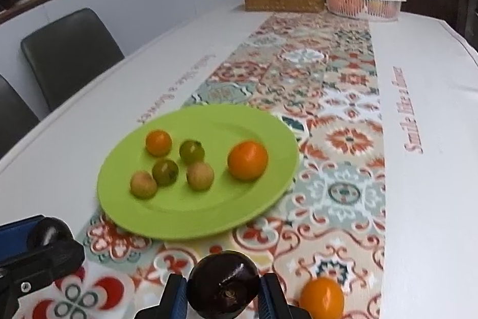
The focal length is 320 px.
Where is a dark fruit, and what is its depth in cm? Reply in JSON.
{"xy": [224, 282], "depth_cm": 11.3}
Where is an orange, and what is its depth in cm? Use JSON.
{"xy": [247, 160], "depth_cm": 29.5}
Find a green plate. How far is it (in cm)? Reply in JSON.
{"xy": [179, 213], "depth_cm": 29.4}
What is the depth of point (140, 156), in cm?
36.6
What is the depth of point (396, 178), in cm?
29.2
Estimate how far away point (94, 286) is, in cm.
25.6
